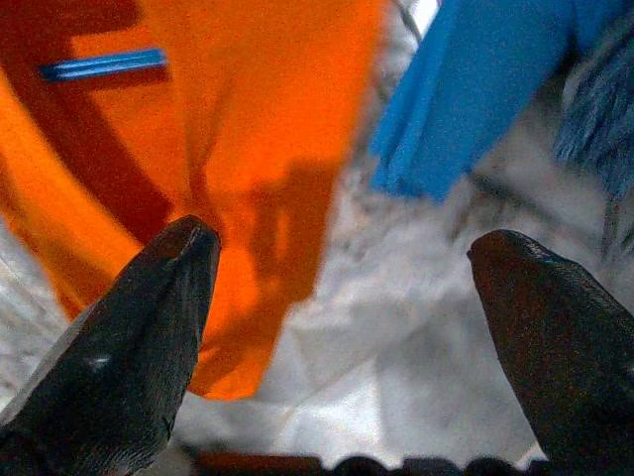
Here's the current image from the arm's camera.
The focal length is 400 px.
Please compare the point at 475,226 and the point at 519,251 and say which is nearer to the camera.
The point at 519,251.
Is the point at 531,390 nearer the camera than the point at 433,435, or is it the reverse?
The point at 531,390.
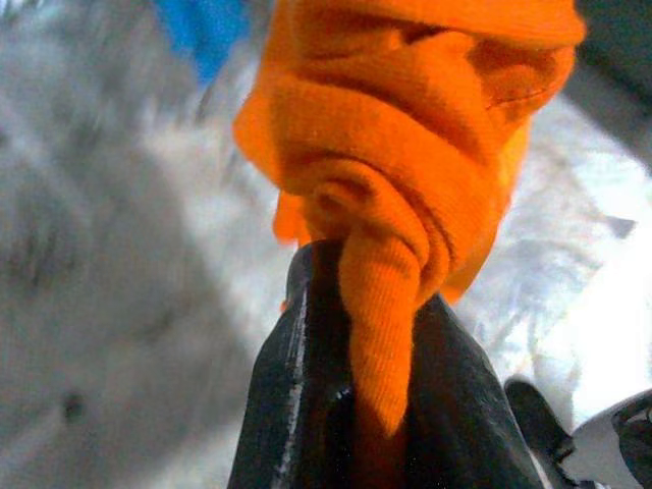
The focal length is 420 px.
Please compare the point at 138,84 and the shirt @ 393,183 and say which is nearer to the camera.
The shirt @ 393,183.
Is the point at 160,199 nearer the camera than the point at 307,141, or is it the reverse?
The point at 307,141.
